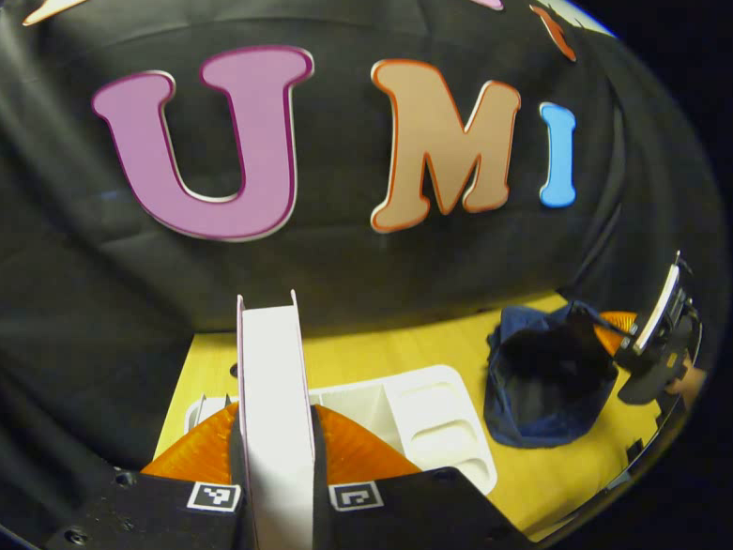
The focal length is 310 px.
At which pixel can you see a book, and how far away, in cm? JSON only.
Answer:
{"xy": [274, 402], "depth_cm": 11.7}

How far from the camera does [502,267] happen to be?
702mm

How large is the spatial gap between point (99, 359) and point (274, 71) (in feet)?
2.090

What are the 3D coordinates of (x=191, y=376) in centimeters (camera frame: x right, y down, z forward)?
(-35.8, 25.4, 52.8)

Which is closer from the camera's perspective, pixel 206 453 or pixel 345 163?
pixel 206 453

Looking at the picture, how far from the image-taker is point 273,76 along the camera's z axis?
0.237m

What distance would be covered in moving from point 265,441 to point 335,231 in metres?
0.404

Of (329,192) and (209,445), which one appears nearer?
(209,445)

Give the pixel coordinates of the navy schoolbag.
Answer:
(544, 388)

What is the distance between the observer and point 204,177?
0.347m

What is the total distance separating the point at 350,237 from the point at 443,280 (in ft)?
0.834

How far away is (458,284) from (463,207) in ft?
0.694

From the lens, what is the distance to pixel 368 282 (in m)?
0.575

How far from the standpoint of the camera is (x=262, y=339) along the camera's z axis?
13.9cm

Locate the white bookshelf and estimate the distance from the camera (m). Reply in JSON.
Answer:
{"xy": [422, 406], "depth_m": 0.329}

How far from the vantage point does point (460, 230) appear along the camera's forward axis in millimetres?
564

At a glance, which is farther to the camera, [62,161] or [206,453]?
[62,161]

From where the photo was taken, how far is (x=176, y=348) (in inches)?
22.19

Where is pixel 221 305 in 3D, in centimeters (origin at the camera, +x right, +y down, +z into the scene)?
(-27.9, 6.9, 53.1)

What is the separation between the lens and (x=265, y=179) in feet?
1.109
